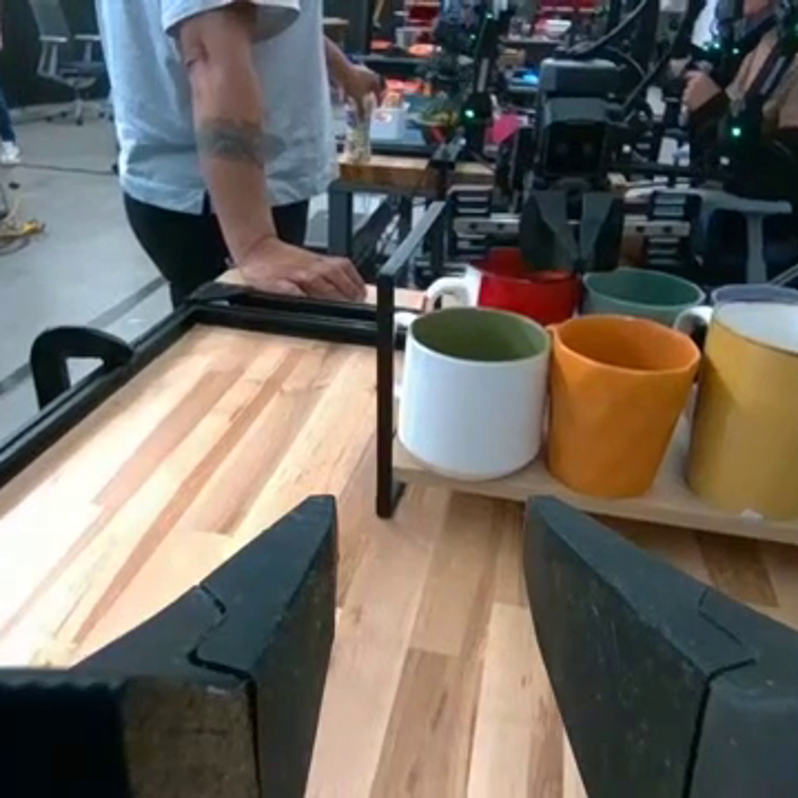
Okay, and how long is the orange mug at pixel (x=628, y=395) (centimeters)? Reply in plain English.

Around 12.3 centimeters, longest side.

How far does the camera sit from the yellow mug at pixel (x=792, y=366) (centimeters)? Reply in plain English.

Its depth is about 39.5 centimeters.

what depth is the orange mug at pixel (x=628, y=395) at
[centimeters] Reply in plain English.

42.3 centimeters.

I'm curious how wide the white mug at pixel (x=471, y=389) is. [centimeters] Reply in plain English.

Maybe 9.6 centimeters.

